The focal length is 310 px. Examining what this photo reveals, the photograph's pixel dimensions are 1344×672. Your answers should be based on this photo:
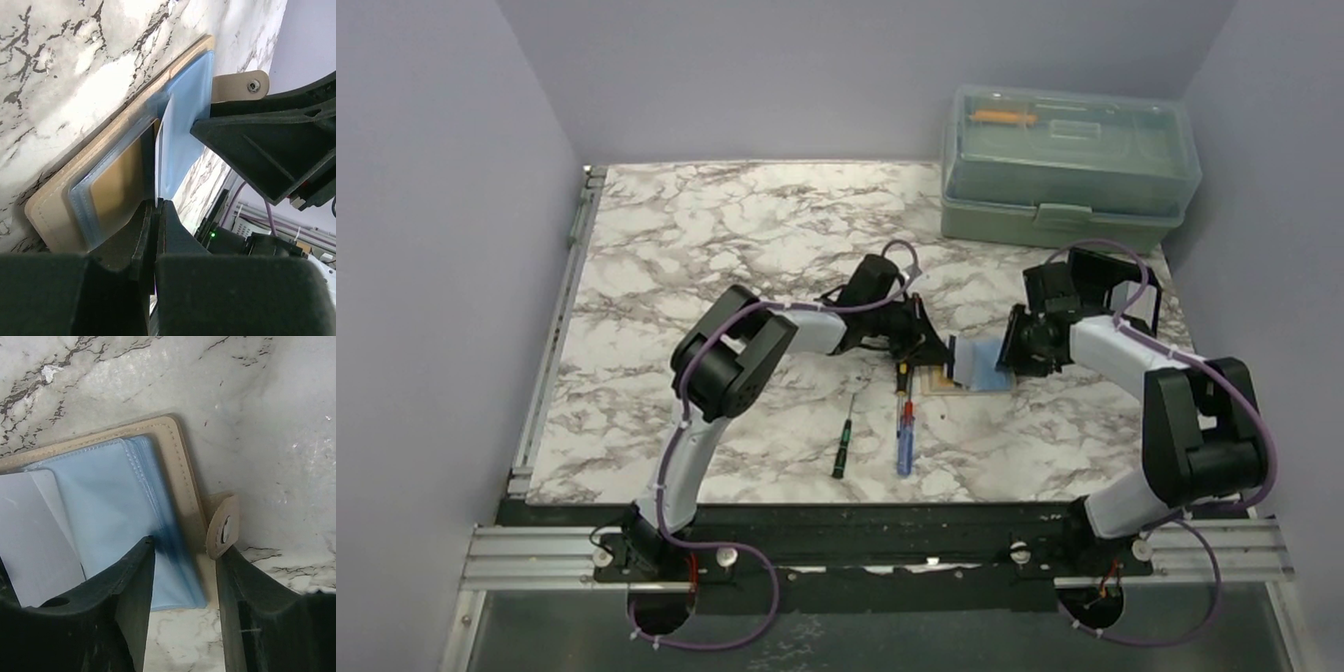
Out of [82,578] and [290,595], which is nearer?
[290,595]

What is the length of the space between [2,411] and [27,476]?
0.031 metres

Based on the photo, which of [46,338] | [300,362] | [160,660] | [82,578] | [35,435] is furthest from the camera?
[160,660]

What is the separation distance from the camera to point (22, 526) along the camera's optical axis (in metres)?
0.157

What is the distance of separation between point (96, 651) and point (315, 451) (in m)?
0.106

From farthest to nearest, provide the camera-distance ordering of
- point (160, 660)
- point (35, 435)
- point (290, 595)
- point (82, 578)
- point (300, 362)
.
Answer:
point (160, 660)
point (82, 578)
point (35, 435)
point (300, 362)
point (290, 595)

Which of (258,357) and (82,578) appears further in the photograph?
(82,578)

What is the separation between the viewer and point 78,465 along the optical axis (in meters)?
0.144

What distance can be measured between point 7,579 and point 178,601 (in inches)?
3.49

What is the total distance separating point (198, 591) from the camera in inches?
6.24

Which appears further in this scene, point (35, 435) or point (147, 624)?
point (35, 435)

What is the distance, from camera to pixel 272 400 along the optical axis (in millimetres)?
115

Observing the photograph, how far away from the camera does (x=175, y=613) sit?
0.180 metres

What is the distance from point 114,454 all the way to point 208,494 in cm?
4.5

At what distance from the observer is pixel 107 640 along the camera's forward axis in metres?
0.069

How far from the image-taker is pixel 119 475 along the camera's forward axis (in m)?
0.139

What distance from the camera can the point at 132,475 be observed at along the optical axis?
13.7cm

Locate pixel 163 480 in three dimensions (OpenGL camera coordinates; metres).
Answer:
(-0.002, 0.011, -0.137)

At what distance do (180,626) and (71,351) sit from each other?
0.502 feet

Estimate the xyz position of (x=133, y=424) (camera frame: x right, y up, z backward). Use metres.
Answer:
(-0.015, 0.034, -0.134)

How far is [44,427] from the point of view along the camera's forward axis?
146 mm

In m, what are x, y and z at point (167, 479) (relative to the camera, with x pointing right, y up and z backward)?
(0.000, 0.011, -0.139)

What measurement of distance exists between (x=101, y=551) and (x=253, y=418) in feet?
0.322
